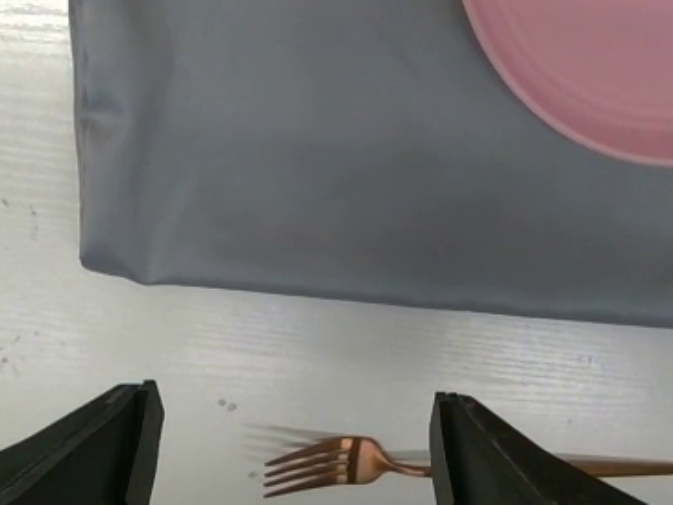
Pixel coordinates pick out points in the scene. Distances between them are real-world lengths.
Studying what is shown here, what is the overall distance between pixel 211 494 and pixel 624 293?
8.56 inches

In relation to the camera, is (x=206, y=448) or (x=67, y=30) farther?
(x=206, y=448)

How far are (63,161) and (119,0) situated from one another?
0.067 metres

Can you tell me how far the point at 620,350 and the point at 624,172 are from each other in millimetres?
85

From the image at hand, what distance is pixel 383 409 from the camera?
0.343 metres

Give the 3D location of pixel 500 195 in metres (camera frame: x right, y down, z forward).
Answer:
(0.069, -0.024, 0.314)

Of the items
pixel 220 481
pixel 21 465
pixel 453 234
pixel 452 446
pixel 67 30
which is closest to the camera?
pixel 21 465

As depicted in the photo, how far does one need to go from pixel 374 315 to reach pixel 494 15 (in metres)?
0.132

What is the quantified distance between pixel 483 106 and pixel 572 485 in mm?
231

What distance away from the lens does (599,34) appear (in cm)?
29.7

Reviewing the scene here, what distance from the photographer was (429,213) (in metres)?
0.314

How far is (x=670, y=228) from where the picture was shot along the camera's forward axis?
1.062 feet

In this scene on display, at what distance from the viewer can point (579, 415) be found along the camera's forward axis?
0.351m

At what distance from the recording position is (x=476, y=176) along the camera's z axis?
311 millimetres

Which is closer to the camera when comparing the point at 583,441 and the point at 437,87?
the point at 437,87

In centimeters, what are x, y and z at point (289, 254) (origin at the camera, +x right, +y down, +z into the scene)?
(-2.0, 0.1, 31.2)

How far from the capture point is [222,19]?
11.32 inches

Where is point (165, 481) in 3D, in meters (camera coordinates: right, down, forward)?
(-0.084, 0.113, 0.346)

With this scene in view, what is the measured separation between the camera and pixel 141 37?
287mm

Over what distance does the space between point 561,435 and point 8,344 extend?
265 mm

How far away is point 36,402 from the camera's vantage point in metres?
0.329

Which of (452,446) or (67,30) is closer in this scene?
(452,446)

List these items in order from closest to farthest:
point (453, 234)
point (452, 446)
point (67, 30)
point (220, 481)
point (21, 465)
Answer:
point (21, 465), point (452, 446), point (67, 30), point (453, 234), point (220, 481)
